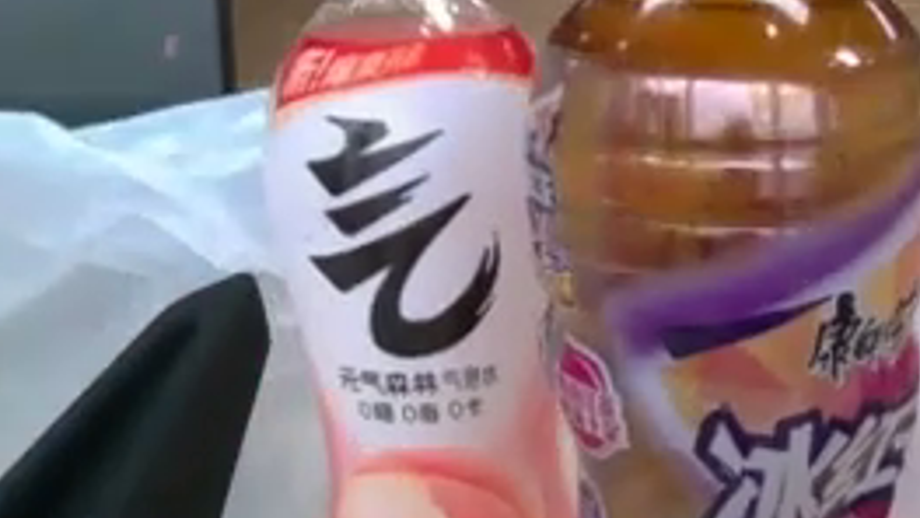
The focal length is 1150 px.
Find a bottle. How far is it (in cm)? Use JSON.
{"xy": [736, 145], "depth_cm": 15.7}
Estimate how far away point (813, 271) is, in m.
0.159
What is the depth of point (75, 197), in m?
0.270
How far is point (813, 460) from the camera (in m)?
0.172
